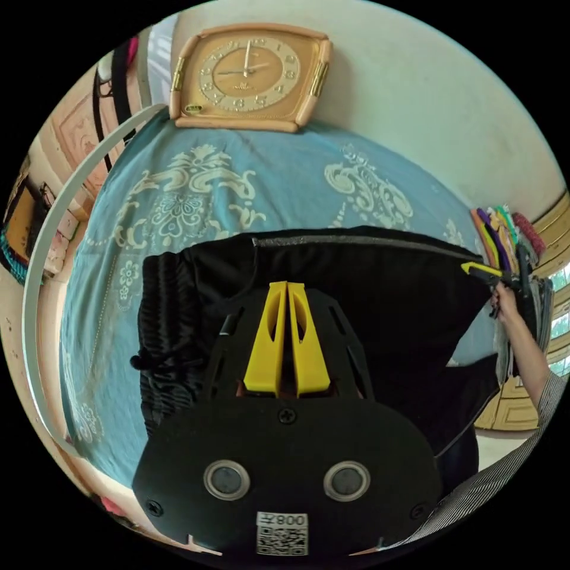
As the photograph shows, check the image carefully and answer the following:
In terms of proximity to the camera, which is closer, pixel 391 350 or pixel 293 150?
pixel 391 350

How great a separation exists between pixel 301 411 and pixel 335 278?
0.501 ft

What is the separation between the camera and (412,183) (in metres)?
0.313

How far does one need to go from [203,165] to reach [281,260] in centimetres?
21.3

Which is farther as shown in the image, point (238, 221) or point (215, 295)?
point (238, 221)

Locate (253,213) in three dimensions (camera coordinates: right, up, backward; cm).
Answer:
(-4.2, 9.5, -19.3)

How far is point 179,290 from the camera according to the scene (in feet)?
0.444

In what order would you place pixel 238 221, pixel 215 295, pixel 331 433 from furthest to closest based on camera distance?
1. pixel 238 221
2. pixel 215 295
3. pixel 331 433

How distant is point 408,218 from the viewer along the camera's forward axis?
261mm

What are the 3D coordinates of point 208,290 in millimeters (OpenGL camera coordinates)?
(-71, 0, -141)

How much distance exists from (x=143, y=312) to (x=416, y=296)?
1.101ft

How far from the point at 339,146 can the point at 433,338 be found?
423 mm

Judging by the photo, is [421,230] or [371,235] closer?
[371,235]

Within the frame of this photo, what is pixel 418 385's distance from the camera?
17.5 cm

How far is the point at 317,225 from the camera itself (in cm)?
20.8

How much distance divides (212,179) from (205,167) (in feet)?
0.127

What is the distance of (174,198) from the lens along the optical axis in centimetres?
17.4

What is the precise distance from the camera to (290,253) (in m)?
0.168

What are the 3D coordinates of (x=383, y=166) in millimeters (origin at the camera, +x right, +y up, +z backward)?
(234, 300, -300)

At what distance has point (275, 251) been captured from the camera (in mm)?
163

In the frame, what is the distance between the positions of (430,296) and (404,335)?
0.312 ft

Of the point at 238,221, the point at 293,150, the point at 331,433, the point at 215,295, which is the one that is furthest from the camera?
the point at 293,150

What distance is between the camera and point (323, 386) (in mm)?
61
